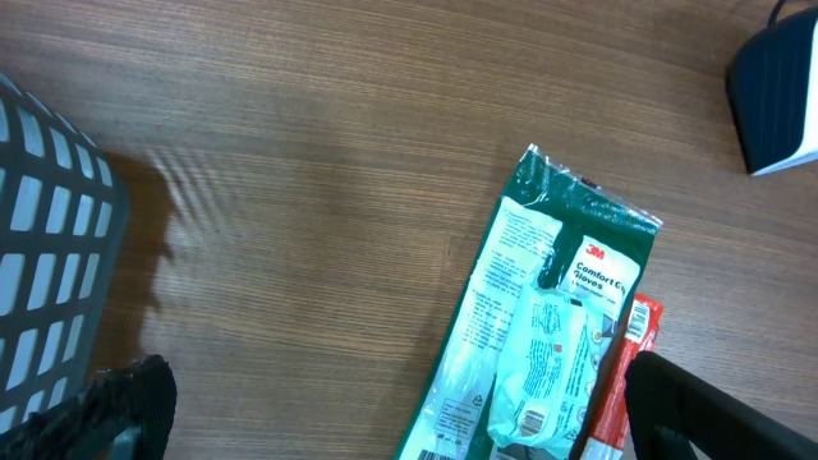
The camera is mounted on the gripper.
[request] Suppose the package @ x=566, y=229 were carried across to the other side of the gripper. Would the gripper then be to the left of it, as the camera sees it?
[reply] no
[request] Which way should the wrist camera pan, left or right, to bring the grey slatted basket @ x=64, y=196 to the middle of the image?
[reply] left
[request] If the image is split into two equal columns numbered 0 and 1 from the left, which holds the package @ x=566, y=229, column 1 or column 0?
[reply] column 1
